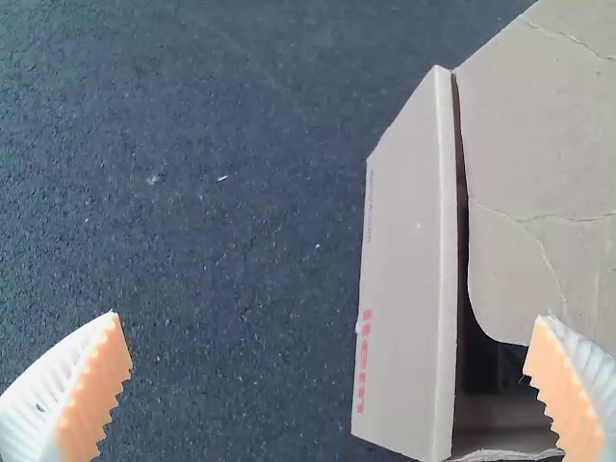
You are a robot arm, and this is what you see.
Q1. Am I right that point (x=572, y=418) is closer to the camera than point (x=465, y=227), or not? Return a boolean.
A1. true

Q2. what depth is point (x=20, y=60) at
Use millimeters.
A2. 222

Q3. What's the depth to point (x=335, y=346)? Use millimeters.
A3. 225

